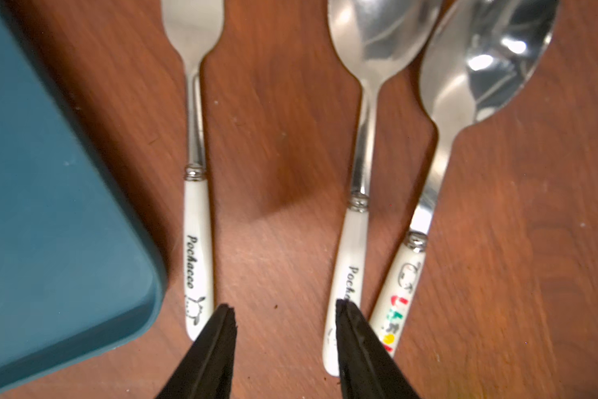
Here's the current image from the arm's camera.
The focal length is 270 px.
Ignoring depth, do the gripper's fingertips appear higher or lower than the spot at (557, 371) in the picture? In the picture, the gripper's fingertips appear higher than the spot at (557, 371).
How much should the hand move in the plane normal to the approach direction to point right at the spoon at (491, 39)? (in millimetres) Move 63 mm to the right and 83 mm up.
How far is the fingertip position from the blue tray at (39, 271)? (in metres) Estimated at 0.128 m.
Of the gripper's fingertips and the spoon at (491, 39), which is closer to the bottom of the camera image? The gripper's fingertips are closer to the bottom edge than the spoon at (491, 39).
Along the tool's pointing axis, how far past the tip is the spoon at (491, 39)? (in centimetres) Around 3.2 cm to go.
